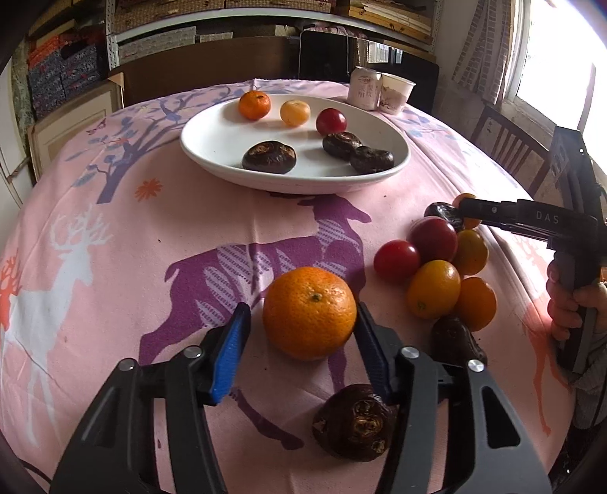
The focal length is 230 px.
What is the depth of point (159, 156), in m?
0.231
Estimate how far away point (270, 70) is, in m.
0.886
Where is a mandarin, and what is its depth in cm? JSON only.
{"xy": [254, 105], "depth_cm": 26.5}
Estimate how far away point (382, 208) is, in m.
0.203
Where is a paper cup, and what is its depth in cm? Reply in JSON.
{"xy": [397, 95], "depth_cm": 36.9}
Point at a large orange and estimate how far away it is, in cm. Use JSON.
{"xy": [309, 312], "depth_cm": 9.7}
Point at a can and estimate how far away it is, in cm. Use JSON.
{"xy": [364, 93], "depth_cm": 37.5}
